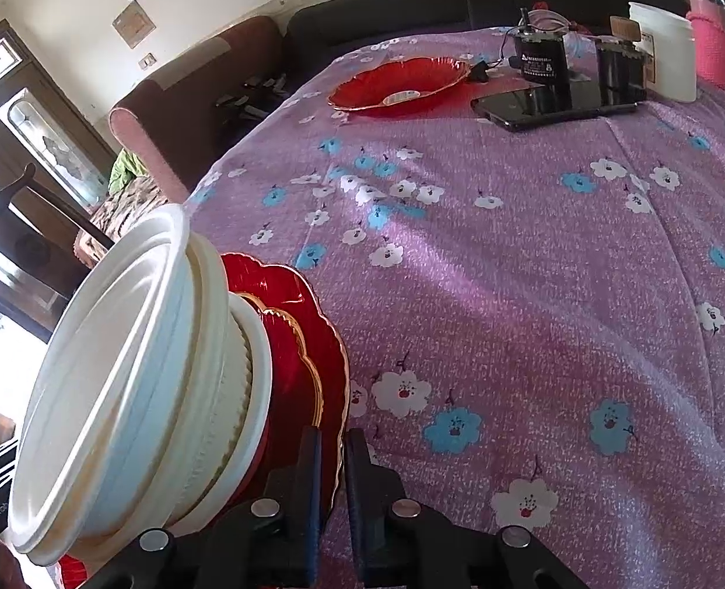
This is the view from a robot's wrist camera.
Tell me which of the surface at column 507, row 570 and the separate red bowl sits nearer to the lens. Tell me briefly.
That would be the surface at column 507, row 570.
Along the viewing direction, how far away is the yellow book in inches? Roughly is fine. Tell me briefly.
I can't see the yellow book here.
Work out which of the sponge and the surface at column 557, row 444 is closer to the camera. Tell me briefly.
This photo doesn't show any sponge.
